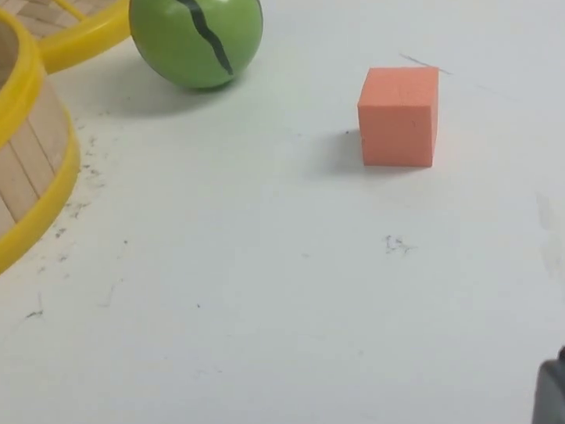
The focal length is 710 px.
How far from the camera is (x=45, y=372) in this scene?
285mm

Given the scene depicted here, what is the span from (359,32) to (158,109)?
136mm

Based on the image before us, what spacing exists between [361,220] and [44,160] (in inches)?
6.25

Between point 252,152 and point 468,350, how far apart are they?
16.7 cm

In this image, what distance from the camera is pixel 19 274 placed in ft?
1.096

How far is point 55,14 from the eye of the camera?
50.0 centimetres

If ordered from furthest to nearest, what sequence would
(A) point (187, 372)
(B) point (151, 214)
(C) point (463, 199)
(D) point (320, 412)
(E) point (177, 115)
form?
(E) point (177, 115) → (B) point (151, 214) → (C) point (463, 199) → (A) point (187, 372) → (D) point (320, 412)

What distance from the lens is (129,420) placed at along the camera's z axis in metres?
0.261

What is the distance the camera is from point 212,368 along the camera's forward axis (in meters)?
0.272

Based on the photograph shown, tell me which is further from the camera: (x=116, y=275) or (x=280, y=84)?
(x=280, y=84)

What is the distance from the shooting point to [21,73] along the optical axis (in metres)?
0.338

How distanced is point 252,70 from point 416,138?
14.5 cm

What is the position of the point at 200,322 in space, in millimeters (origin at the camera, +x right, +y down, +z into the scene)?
(-34, 46, 291)

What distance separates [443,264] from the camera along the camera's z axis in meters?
0.291

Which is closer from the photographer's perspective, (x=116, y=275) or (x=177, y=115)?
(x=116, y=275)

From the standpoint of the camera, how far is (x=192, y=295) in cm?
30.4

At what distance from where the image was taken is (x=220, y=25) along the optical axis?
0.385 meters

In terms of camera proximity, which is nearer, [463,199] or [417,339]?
[417,339]

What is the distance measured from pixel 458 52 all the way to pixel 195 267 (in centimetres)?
20.7

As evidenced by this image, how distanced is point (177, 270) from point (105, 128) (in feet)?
0.451

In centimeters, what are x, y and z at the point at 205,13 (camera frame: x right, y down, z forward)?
(-4.1, -10.4, 38.0)

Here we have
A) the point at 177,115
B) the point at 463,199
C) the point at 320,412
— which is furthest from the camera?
the point at 177,115

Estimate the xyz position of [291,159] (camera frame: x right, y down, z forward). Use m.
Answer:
(0.005, -0.027, 0.364)
